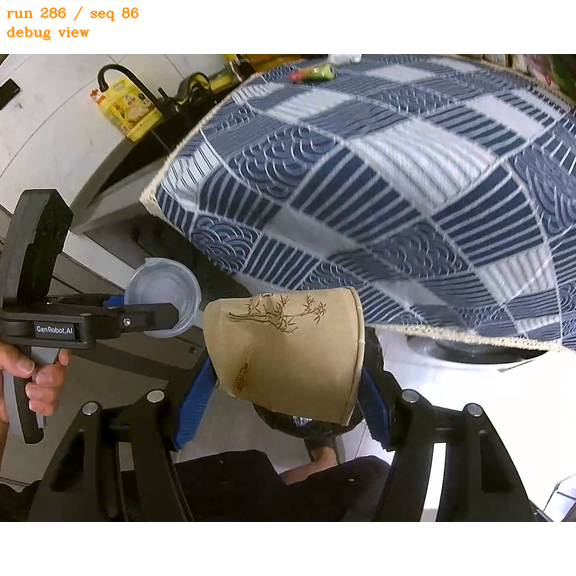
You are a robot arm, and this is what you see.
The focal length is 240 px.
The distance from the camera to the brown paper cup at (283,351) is 10.0 centimeters.
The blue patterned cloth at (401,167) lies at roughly 12.2 centimeters from the camera.
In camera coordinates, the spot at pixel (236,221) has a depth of 24.5 centimeters.
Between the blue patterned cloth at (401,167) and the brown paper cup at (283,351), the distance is 12.5 centimeters.
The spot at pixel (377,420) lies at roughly 7.2 centimeters from the camera.
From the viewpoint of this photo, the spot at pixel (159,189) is 22.0 centimeters away.
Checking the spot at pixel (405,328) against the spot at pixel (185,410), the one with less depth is the spot at pixel (185,410).
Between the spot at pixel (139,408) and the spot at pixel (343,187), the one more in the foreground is the spot at pixel (139,408).
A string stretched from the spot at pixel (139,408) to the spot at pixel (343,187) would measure 16.5 centimeters.
